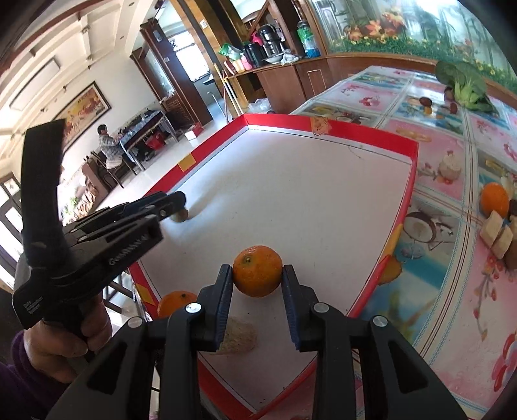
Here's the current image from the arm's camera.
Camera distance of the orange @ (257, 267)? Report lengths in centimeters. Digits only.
10.6
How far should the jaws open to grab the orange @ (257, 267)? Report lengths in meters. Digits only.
0.028
